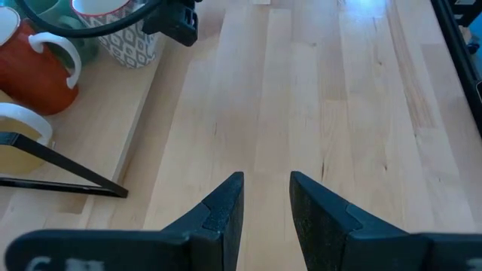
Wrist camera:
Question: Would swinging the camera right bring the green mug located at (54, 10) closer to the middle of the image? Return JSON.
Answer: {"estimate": "no"}

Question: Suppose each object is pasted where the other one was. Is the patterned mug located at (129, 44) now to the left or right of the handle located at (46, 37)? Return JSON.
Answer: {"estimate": "left"}

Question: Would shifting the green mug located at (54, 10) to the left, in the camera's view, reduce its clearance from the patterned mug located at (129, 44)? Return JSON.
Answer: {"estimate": "no"}

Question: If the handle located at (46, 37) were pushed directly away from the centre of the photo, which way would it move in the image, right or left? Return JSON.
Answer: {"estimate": "left"}

